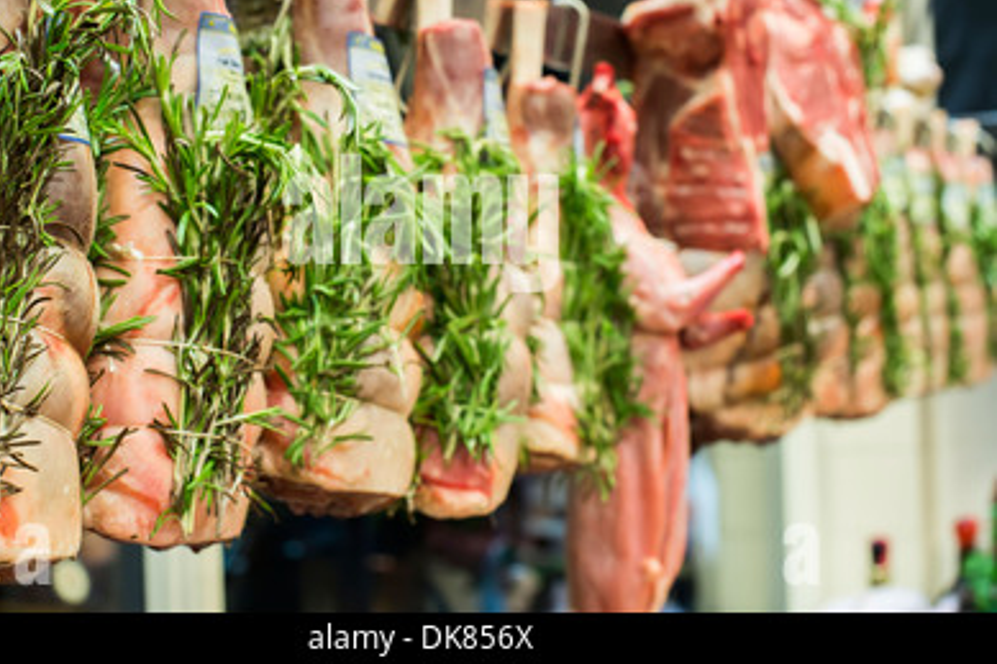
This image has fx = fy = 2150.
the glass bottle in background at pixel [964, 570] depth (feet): 9
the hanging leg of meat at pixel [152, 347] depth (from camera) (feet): 4
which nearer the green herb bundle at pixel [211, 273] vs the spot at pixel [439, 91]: green herb bundle at pixel [211, 273]
